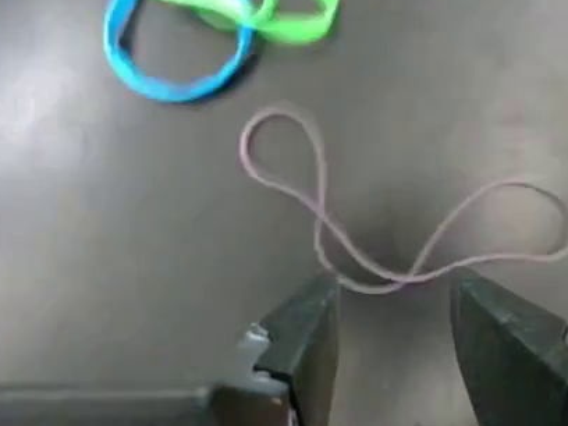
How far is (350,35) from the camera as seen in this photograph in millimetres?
165

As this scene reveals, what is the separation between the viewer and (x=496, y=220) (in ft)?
0.496

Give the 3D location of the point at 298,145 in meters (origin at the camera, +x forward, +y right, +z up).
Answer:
(0.168, 0.006, 0.025)

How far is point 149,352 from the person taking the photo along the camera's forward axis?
0.178 meters

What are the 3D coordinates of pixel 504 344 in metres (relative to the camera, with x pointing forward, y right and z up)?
(0.070, 0.036, -0.022)

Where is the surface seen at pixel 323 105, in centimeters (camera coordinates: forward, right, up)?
(16.6, 1.5, 4.0)

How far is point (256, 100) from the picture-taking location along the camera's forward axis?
172 millimetres

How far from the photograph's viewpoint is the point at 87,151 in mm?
187

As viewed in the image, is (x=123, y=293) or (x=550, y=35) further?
(x=123, y=293)

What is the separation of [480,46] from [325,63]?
0.186 feet

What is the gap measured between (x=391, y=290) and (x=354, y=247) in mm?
20

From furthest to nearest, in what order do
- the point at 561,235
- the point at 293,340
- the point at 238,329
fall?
the point at 238,329, the point at 561,235, the point at 293,340

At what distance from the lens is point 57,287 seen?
187mm

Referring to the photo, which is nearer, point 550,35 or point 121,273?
point 550,35

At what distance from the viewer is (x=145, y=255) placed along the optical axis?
0.589 feet

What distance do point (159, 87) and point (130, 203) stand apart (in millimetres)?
46

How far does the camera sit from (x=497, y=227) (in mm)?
151

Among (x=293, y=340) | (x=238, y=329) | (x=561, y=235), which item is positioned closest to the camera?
(x=293, y=340)

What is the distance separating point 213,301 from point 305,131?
71 millimetres

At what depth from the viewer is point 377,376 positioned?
15.8cm

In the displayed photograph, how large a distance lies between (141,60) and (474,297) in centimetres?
15.5

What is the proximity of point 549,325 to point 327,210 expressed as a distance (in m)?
0.102

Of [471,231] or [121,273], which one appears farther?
[121,273]
